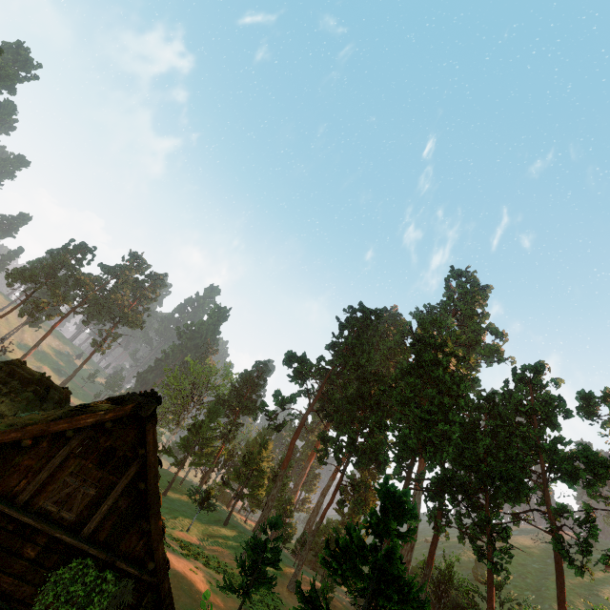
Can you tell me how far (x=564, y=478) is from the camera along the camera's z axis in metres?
26.1

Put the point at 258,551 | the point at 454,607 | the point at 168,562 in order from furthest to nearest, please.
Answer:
the point at 454,607 > the point at 258,551 > the point at 168,562

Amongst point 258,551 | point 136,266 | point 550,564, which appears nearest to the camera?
point 258,551

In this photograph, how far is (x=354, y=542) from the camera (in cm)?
1035

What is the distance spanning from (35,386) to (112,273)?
59217 millimetres

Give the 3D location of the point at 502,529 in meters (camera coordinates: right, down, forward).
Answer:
(15.15, 17.19, 23.36)

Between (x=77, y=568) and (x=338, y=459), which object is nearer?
(x=77, y=568)

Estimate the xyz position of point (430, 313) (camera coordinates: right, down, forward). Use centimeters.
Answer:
(2547, 165, 6197)

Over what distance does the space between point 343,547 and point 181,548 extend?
24836mm

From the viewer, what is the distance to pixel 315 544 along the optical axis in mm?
43688

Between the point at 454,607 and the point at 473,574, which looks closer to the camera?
the point at 454,607

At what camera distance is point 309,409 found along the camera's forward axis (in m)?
41.1

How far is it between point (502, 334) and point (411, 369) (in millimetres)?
31659

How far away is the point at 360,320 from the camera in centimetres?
4744

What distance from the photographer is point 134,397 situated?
1108cm

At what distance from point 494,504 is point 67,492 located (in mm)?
32676

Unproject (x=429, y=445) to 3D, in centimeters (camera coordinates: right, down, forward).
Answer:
(1211, 1368, 2969)

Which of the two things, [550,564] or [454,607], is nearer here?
[454,607]

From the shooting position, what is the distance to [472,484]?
31578 millimetres

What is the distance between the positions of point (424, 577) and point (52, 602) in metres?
30.1

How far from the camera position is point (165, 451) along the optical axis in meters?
44.8

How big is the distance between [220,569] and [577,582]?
5816 cm

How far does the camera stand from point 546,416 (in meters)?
31.5
